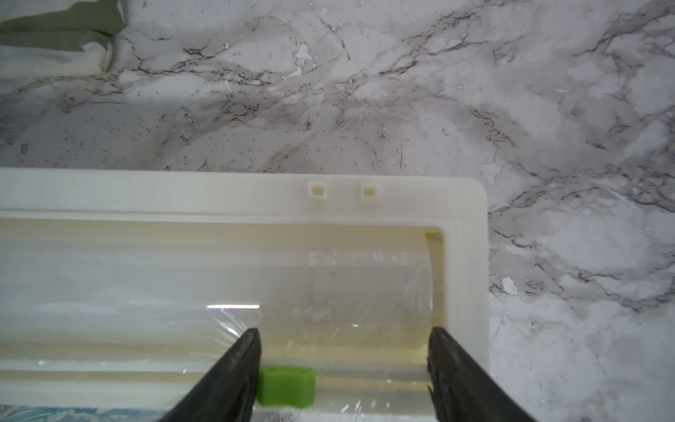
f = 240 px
Could you check if the surface at (117, 129) is closer to the camera than 20 inches? Answer in JSON. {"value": true}
What depth does the camera see the surface at (149, 62) at in inches? Answer in JSON. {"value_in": 7.0}
I want to know how far the surface at (548, 383) is from the camera. Use inches. Answer in JSON. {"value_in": 6.7}
distance the surface at (434, 27) and the surface at (88, 154)
Use inches. Answer in JSON. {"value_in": 10.8}
Depth of the surface at (88, 154) from the viewer in inches? Answer in JSON. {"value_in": 6.9}
Give me the range from the camera to the surface at (412, 121). Use inches. Answer in JSON. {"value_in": 7.0}
What's the distance to the surface at (478, 49) from the camera position in inches? Answer in JSON. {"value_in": 7.2}
Say how far the surface at (478, 49) is from the surface at (412, 121). Use inches. Answer in JSON. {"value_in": 2.9}
